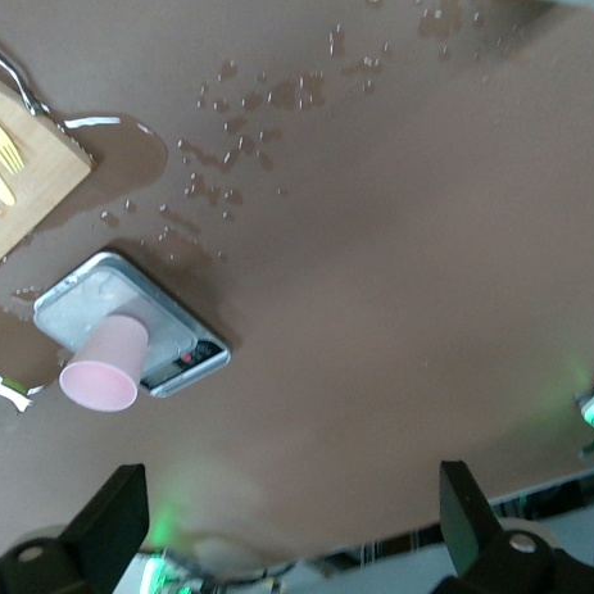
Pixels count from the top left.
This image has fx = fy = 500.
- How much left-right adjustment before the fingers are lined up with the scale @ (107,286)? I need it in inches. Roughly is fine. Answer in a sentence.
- It comes to 9 inches left.
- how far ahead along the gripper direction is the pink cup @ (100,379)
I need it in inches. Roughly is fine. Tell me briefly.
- 13 inches in the pointing direction.
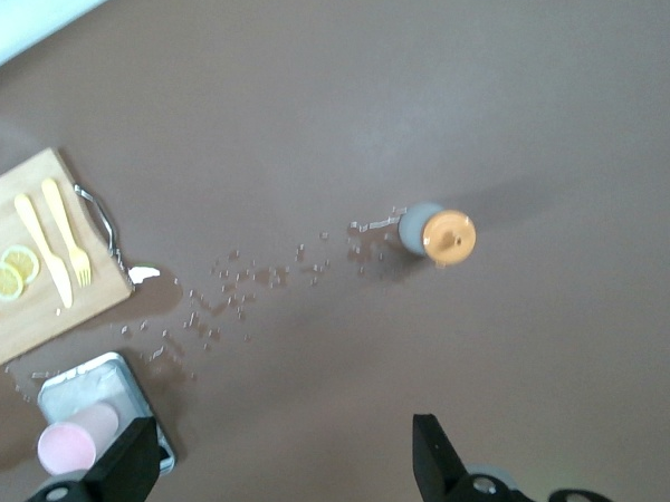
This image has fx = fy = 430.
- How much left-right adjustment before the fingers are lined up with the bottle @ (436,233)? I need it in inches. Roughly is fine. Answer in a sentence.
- It comes to 5 inches right.
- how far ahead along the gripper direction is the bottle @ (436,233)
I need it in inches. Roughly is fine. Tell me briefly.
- 11 inches in the pointing direction.
